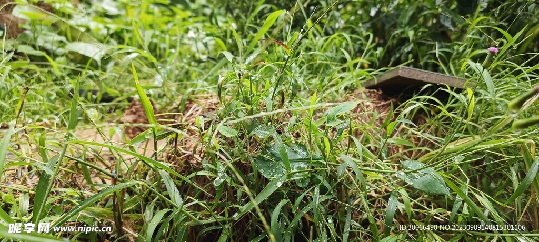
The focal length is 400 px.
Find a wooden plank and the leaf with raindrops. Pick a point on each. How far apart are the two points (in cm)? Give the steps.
Wooden plank: pixel (411, 79), depth ≈ 86.6 cm
Leaf with raindrops: pixel (422, 178), depth ≈ 56.2 cm
Difference in the image plane ≈ 19.5 cm
Depth difference = 86.6 - 56.2 = 30.4 cm
Distance = √(difference in the image plane² + depth difference²) = √(19.5² + 30.4²) = 36.1 cm
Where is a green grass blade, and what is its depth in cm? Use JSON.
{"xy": [143, 158], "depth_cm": 55.6}
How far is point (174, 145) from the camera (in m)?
0.709
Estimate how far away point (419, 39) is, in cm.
108.5
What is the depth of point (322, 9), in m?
1.200
